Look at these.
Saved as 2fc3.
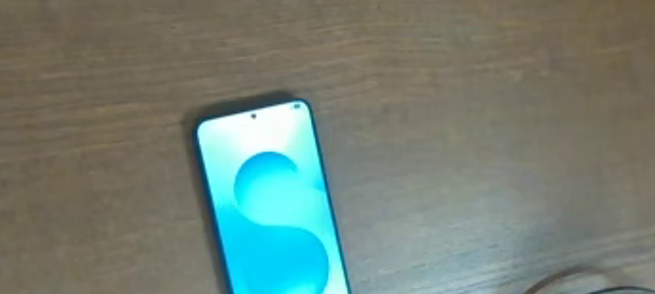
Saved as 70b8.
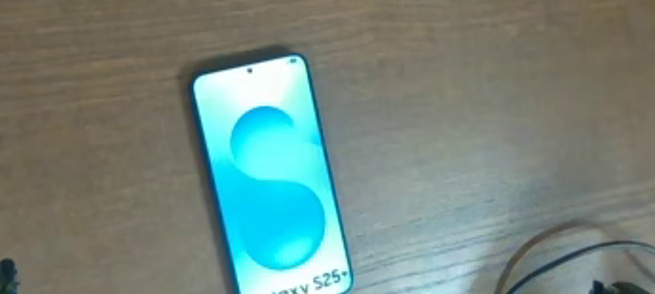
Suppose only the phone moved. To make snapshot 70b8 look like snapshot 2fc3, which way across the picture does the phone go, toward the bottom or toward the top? Toward the bottom
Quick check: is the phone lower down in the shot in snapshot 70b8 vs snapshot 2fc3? No
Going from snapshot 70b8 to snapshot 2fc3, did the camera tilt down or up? Up
